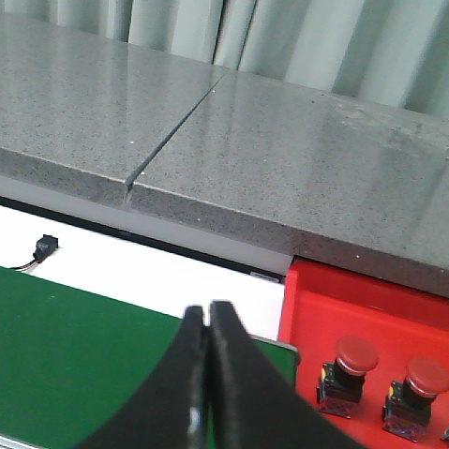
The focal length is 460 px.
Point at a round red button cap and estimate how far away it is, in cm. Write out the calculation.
Position in the image: (426, 373)
Opposite edges: (428, 358), (428, 394)
Size in pixels = 394 − 358 = 36 px
Physical size ≈ 3.2 cm
Depth = focal length × physical size / size in pixels = 460 × 3.2 / 36 = 40.9 cm
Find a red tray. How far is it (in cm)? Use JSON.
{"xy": [332, 303], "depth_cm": 58.4}
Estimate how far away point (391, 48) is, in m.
1.052
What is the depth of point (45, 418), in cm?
32.8
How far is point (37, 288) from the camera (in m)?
0.430
